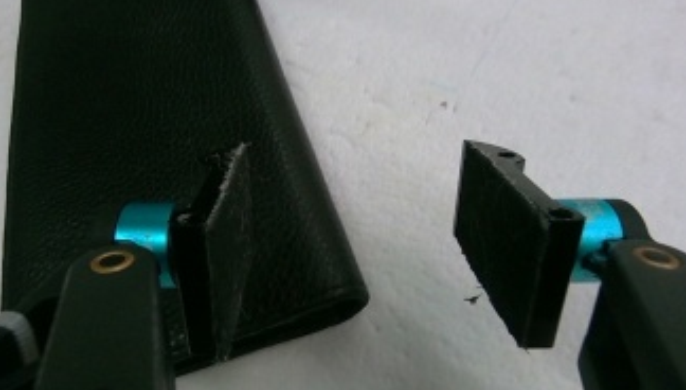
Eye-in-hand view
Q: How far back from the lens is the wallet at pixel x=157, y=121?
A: It's 14.4 centimeters away.
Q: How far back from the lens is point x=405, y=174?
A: It's 14.6 centimeters away.
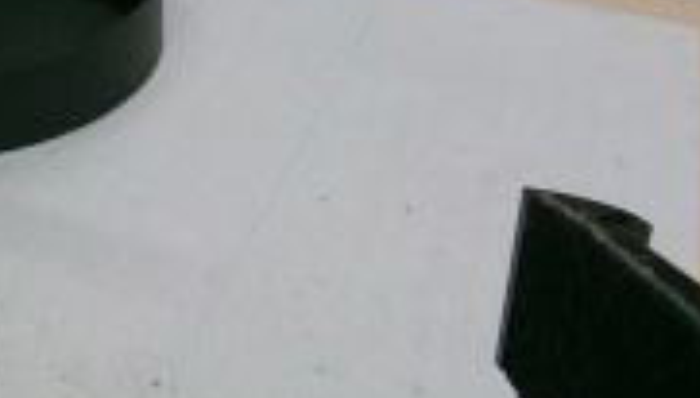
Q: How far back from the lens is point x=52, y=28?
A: It's 33.7 centimeters away.
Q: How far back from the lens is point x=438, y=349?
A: It's 22.4 centimeters away.
